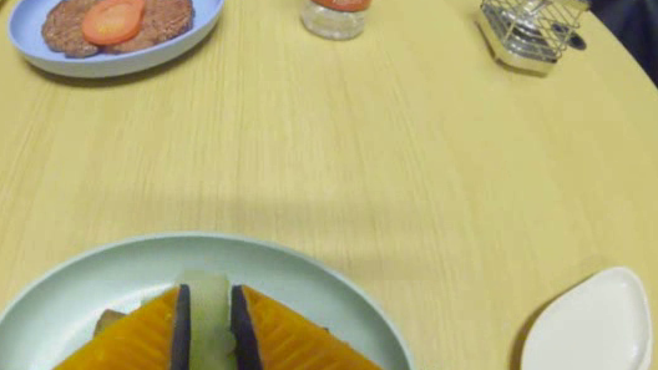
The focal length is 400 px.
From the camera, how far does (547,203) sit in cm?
29.3

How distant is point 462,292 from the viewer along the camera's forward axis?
0.773 feet

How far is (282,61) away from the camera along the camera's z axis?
1.075 feet

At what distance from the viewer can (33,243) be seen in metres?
0.19

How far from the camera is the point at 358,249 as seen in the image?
24.0 centimetres

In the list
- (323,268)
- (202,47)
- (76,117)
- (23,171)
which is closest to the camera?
(323,268)

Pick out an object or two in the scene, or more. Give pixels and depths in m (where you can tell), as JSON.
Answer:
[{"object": "small white tray", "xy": [585, 351]}, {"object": "wire basket", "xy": [531, 11]}, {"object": "light green plate", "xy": [55, 309], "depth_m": 0.163}, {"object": "wooden table", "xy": [343, 161], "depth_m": 0.277}]

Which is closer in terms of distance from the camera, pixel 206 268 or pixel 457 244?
pixel 206 268

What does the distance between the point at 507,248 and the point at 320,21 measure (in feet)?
0.88

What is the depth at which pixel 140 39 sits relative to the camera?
0.940 feet

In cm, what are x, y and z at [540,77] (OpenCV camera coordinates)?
(24.8, -11.9, 39.2)

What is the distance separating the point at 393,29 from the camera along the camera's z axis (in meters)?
0.39

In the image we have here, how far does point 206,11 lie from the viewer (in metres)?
0.33

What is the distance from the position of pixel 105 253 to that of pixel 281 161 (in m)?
0.13

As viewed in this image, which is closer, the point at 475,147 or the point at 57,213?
the point at 57,213

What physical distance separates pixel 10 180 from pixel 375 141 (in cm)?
26.2

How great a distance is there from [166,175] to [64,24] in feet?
0.69

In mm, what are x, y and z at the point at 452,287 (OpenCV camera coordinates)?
(81, 74, 236)
